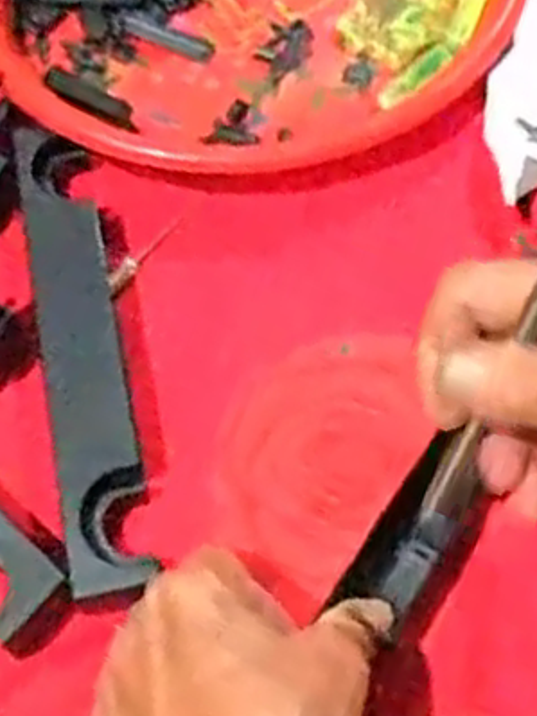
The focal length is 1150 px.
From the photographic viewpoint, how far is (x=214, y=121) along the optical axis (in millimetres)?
487

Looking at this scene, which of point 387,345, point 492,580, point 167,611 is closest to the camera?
point 167,611

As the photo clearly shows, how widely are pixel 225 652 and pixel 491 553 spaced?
126mm

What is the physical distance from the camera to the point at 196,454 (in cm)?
42.8

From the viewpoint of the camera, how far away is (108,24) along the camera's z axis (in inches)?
19.96

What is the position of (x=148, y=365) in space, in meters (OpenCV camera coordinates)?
(-0.046, 0.002, 0.441)

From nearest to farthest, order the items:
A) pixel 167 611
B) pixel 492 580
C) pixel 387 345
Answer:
pixel 167 611 → pixel 492 580 → pixel 387 345

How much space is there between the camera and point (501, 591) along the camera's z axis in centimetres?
40.3

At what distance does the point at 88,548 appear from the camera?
391mm

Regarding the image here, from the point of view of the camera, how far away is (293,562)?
40.8 centimetres

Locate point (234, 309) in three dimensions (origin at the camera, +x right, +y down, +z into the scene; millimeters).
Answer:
(-14, -19, 458)

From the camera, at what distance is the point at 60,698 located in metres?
0.390

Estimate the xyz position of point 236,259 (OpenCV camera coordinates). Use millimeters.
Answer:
(-13, -40, 466)

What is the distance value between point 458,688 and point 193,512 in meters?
0.105

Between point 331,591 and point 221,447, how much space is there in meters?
0.066

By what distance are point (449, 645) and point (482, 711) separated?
0.022 metres

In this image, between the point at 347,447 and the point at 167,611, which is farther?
the point at 347,447

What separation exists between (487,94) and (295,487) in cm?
17.6

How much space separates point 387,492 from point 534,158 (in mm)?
146

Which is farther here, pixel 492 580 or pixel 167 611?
pixel 492 580

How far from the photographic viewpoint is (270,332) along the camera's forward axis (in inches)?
17.91

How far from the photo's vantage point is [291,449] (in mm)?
431

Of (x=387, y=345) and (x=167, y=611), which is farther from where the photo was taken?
(x=387, y=345)
